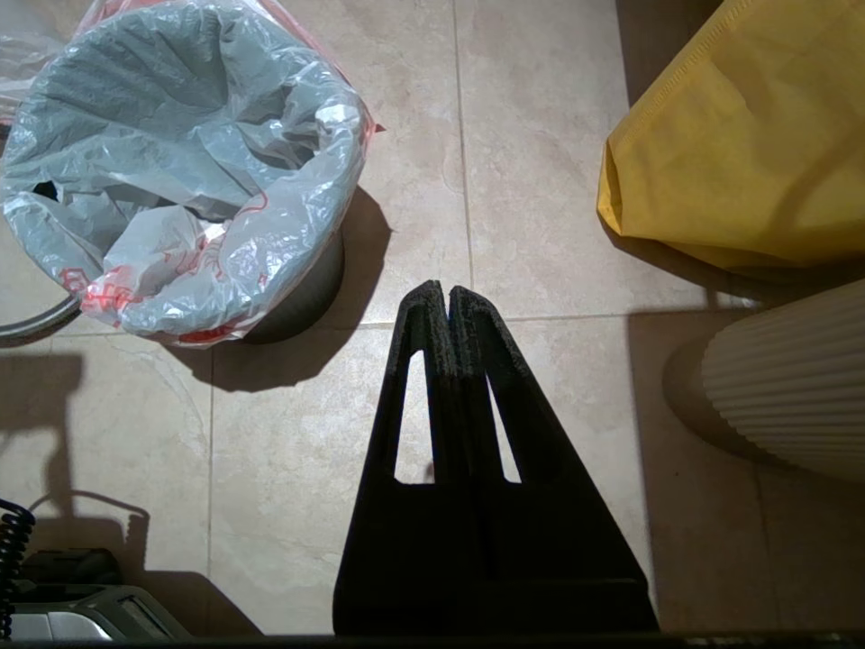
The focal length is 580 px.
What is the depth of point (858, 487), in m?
0.639
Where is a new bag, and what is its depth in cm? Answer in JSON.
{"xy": [183, 179], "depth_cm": 54.9}
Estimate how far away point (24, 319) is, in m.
0.678
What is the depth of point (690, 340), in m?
0.669
